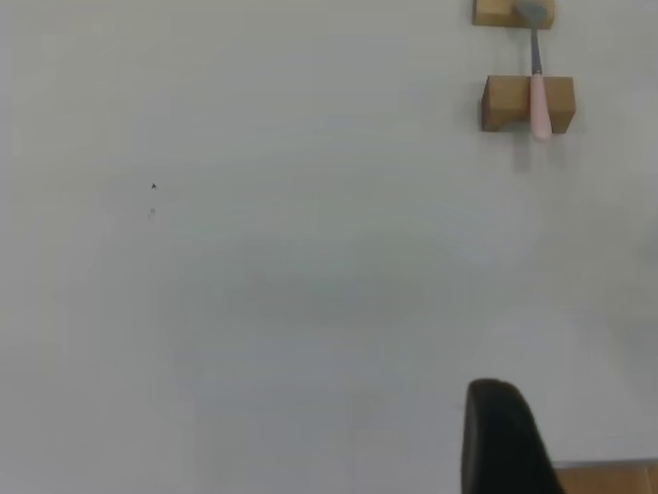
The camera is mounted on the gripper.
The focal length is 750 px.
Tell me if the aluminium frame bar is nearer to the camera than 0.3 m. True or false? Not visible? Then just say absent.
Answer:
absent
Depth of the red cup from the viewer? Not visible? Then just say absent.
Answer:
absent
camera to the spoon distance pls
Not visible? Then just say absent.
Answer:
0.539 m
